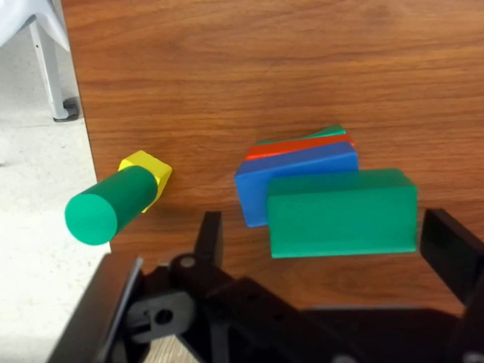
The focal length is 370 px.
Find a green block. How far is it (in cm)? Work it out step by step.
Location: (341, 213)
Edges: (268, 216), (416, 209)
Size in pixels = sqrt((416 - 268)^2 + (216 - 209)^2) = 148 px
Physical size ≈ 6.2 cm
Depth = focal length * physical size / size in pixels = 370 * 6.2 / 148 = 15.5 cm
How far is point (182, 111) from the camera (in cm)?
28.4
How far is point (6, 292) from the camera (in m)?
1.307
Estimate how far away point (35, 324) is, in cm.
133.6
